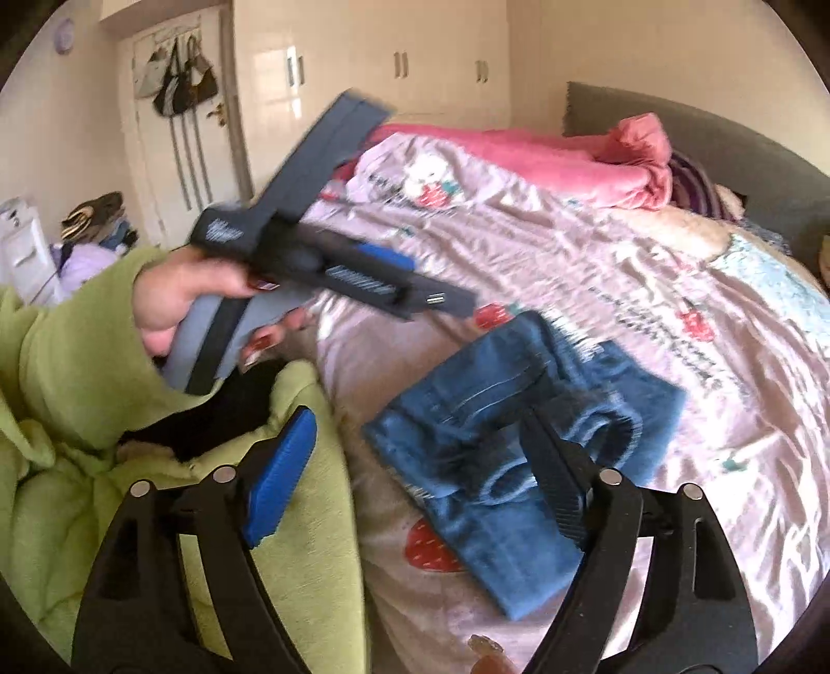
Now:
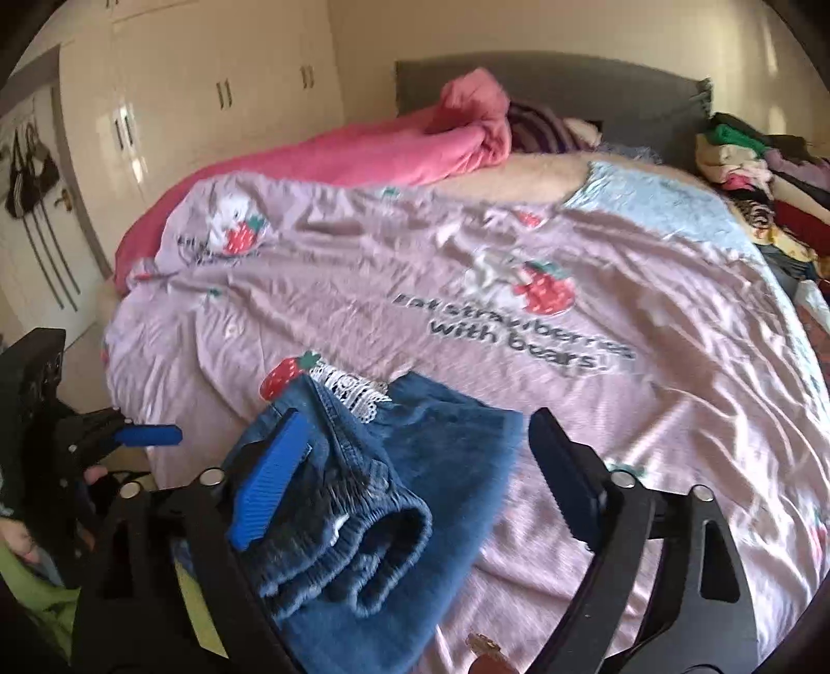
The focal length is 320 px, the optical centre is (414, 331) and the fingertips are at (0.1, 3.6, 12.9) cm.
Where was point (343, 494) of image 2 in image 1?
[591, 395]
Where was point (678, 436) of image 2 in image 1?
[767, 457]
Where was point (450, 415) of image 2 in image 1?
[642, 376]
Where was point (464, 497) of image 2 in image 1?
[647, 435]
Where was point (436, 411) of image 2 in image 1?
[634, 369]
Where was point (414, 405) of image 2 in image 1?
[617, 361]
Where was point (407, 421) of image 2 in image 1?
[612, 371]
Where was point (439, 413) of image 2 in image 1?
[635, 372]
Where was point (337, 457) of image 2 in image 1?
[565, 374]
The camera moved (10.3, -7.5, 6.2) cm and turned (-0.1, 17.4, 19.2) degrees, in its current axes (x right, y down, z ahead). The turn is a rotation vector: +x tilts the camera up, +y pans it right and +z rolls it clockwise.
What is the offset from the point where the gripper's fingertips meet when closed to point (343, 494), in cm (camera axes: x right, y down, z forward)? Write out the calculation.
Match in image 1: (591, 395)
Lens distortion: too large to triangulate
Estimated depth ≈ 14.7 cm
Right of the camera ≈ -3.7 cm
Down from the camera ≈ 8.4 cm
From the fingertips = (right, down, depth) - fingertips = (-3.7, 8.4, 14.7) - (0.1, 3.6, 12.9) = (-3.8, 4.8, 1.8) cm
Is that point where the fingertips would close? no
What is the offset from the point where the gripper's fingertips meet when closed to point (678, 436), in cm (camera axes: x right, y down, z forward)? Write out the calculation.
Match in image 1: (767, 457)
Lens distortion: too large to triangulate
Estimated depth ≈ 18.3 cm
Right of the camera ≈ 21.6 cm
Down from the camera ≈ 8.6 cm
From the fingertips = (right, down, depth) - fingertips = (21.6, 8.6, 18.3) - (0.1, 3.6, 12.9) = (21.5, 5.0, 5.4) cm
Is that point where the fingertips would close? no
